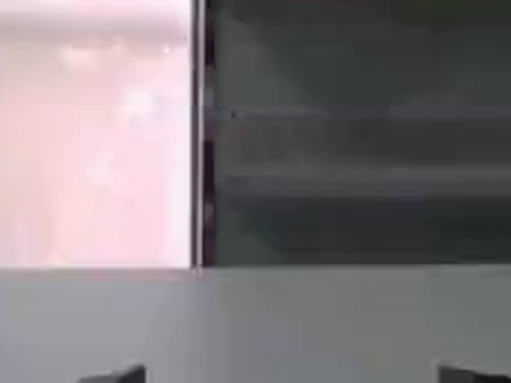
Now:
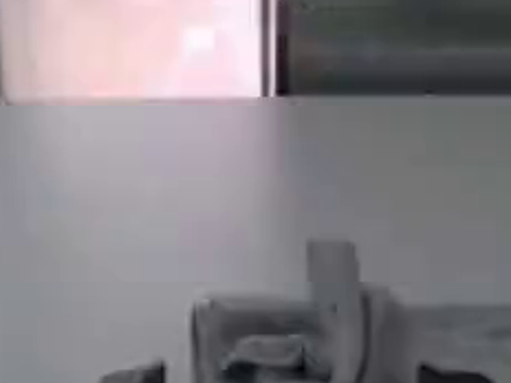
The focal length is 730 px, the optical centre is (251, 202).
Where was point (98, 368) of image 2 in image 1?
out of view
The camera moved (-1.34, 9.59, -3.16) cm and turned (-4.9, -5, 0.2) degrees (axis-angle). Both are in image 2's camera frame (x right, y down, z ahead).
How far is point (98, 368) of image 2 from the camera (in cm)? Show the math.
Match in image 1: out of view, so can't triangulate
Depth ≈ 27.2 cm
